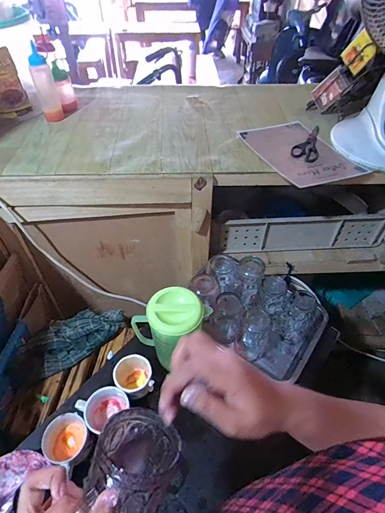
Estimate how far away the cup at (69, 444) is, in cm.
60.3
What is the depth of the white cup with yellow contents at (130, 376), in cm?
67.7
